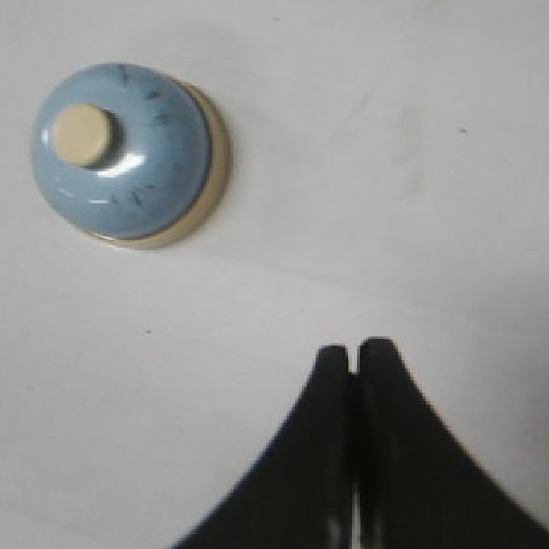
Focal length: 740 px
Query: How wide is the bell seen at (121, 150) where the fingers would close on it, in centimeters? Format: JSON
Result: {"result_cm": 6.6}
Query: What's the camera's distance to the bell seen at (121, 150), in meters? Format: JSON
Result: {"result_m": 0.236}
